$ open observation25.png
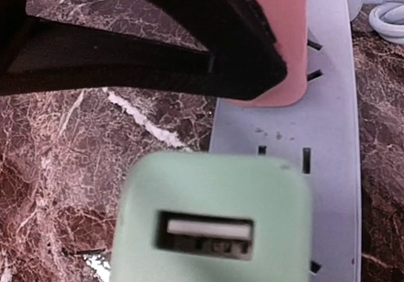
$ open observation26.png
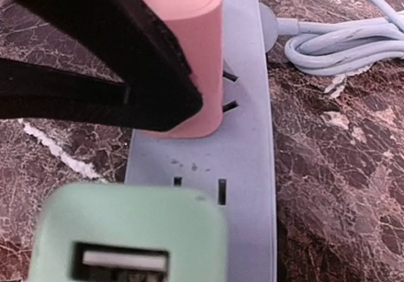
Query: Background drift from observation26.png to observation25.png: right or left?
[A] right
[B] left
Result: A
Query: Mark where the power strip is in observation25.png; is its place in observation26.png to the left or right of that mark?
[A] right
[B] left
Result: B
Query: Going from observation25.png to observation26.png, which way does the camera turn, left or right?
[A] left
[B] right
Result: B
